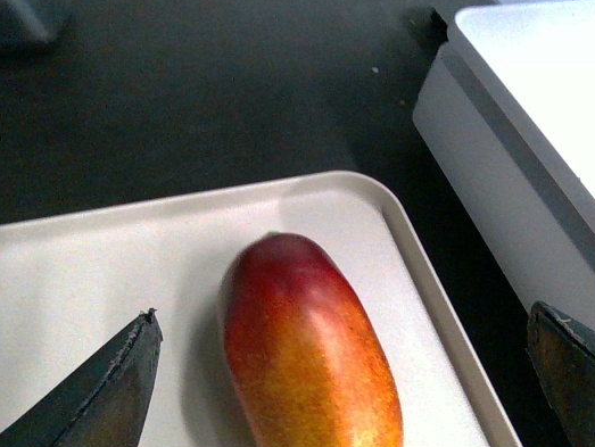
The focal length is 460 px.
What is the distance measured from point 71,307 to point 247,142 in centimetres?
14.3

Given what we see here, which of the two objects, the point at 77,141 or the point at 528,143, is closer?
the point at 528,143

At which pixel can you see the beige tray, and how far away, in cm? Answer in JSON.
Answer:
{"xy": [40, 307], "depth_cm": 22.3}

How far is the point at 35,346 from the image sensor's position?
212mm

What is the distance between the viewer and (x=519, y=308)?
24.2 centimetres

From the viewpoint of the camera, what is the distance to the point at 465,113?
0.240 metres

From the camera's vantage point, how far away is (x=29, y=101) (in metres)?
0.304

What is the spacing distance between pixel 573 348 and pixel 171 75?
1.034 feet

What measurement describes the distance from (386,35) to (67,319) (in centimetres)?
32.4

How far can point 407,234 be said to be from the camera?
0.249 meters

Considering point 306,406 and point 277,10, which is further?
point 277,10

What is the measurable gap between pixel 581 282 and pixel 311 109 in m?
0.202

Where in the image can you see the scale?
[563, 125]

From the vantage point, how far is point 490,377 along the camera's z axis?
220mm

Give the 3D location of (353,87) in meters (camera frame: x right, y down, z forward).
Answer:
(0.042, -0.103, 0.340)

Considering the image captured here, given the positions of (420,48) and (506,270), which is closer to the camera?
(506,270)

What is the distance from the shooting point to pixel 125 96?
0.315m

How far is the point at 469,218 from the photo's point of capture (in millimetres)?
273

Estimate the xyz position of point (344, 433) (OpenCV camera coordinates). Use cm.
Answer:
(1.5, 6.9, 15.1)
